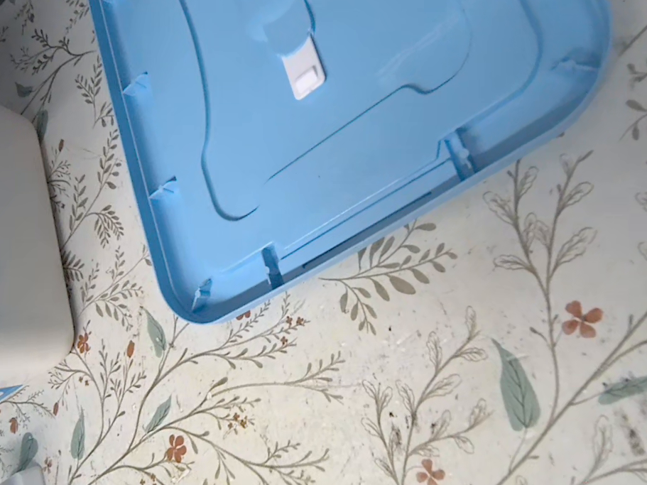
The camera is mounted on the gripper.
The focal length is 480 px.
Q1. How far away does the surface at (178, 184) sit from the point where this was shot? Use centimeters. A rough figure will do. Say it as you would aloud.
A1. Twenty-nine centimetres.

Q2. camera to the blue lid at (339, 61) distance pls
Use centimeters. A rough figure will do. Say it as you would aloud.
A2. Twenty-five centimetres.

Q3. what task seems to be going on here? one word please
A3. unclear

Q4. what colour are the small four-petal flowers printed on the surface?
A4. they're a rusty orange-red.

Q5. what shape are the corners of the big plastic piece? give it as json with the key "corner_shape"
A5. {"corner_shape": "rounded"}

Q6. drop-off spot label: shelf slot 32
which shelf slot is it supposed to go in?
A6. it should go in shelf slot 32.

